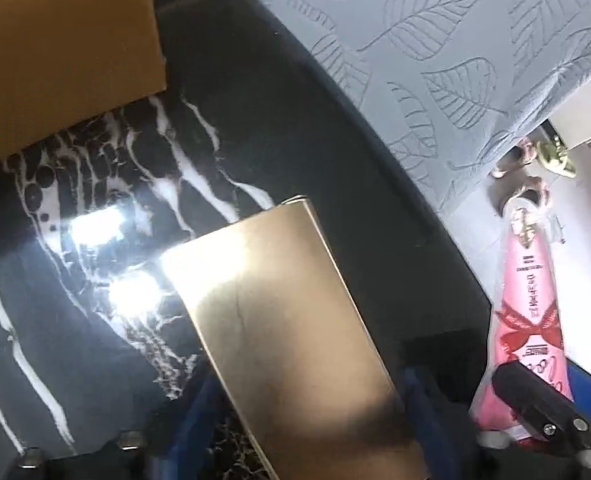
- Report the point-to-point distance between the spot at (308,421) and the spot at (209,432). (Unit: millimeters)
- 31mm.
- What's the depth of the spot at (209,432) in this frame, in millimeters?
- 93mm.
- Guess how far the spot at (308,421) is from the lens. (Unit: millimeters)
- 101mm.
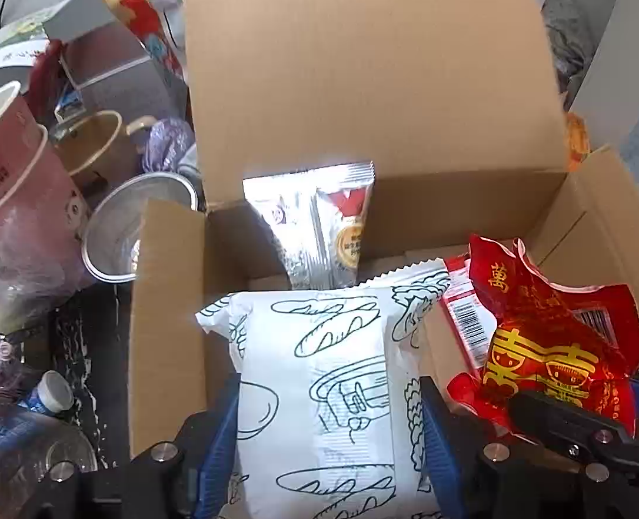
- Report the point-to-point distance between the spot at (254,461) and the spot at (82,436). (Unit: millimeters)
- 210mm.
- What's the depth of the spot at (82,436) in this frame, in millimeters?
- 201mm.
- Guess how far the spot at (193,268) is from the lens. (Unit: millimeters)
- 163mm.
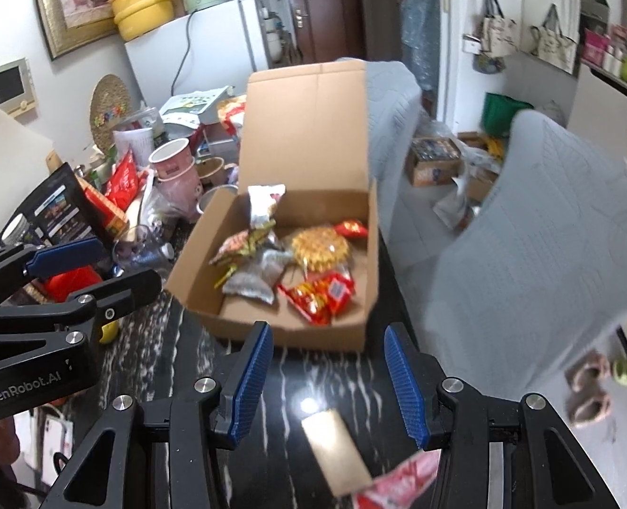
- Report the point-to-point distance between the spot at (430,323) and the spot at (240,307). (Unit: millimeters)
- 443mm.
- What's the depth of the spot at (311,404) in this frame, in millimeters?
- 333mm.
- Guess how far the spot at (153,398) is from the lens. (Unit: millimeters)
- 356mm.
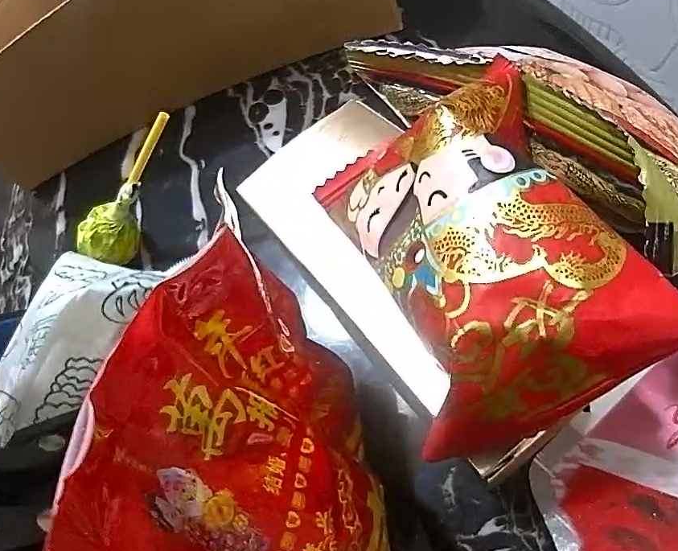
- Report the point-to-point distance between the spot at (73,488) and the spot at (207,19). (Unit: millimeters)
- 191mm.
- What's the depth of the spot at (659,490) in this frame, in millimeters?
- 91mm.
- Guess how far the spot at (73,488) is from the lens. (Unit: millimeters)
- 54mm.
